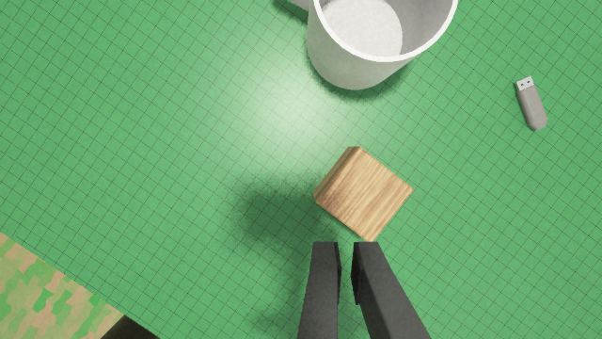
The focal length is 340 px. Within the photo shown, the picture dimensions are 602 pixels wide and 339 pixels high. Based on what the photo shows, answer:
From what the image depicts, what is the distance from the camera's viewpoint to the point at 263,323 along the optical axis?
32.6 cm

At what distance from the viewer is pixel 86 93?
1.011 ft

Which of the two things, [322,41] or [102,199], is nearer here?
[322,41]

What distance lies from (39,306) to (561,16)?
130.4cm

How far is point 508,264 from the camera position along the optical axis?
0.327m

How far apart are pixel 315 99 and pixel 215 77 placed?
92 millimetres

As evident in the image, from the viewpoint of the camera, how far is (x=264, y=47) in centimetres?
30.9

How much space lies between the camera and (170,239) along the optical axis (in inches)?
12.56

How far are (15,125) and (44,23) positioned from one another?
0.313ft

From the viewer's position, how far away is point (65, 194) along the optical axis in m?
0.314

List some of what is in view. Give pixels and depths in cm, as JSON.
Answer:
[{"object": "cube", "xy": [361, 192], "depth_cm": 26.4}, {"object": "mug", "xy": [371, 36], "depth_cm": 30.6}, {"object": "plug", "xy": [530, 104], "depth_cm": 30.8}]

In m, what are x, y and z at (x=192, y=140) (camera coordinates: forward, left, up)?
(0.313, 0.099, 0.026)

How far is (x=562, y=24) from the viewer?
313 mm

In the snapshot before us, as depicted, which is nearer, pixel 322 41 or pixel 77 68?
pixel 322 41

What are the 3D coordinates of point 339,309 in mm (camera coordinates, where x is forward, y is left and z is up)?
(327, -36, -133)

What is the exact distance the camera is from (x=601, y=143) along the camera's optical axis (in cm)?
32.1

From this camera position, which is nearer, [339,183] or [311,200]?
[339,183]

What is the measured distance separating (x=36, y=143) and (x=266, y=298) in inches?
10.00
